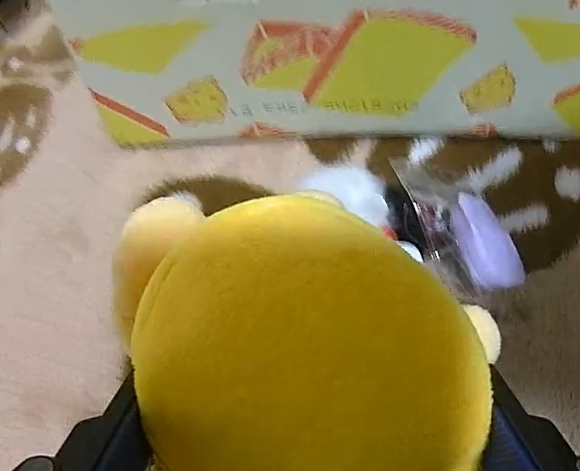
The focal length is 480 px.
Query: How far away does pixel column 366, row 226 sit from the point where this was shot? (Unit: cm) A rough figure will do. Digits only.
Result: 10
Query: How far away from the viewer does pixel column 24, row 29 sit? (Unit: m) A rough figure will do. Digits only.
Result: 0.36
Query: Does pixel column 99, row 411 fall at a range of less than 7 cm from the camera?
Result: No.
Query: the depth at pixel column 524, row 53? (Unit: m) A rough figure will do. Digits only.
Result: 0.17
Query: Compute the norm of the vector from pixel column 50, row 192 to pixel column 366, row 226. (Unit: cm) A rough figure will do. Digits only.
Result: 20
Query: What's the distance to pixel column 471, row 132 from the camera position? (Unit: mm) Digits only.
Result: 210
